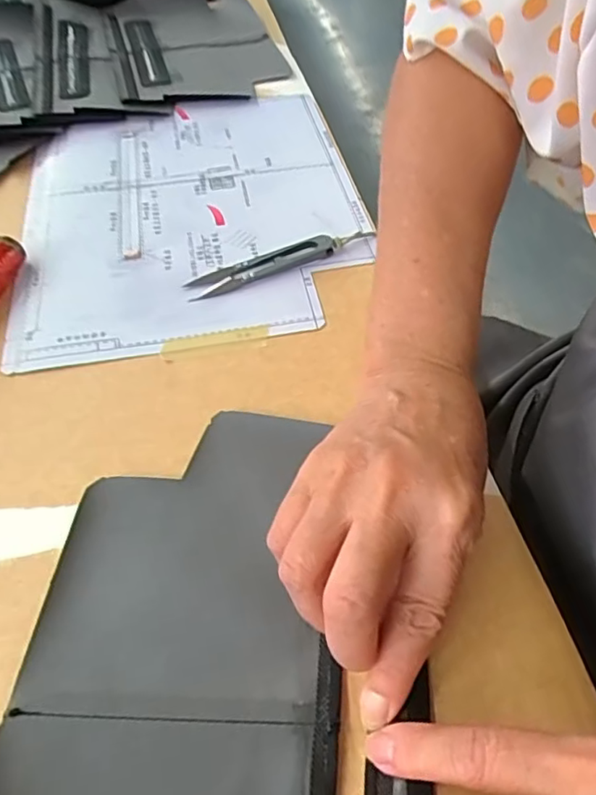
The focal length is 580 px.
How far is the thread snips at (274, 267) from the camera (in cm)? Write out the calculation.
Endpoints: (189, 300), (367, 237)
Physical span ~ 13.2 cm
Apparent span = sqrt((367 - 189)**2 + (300 - 237)**2) = 189 px
Distance from the camera = focal length * physical span / apparent span = 580 * 13.2 / 189 = 40.5 cm
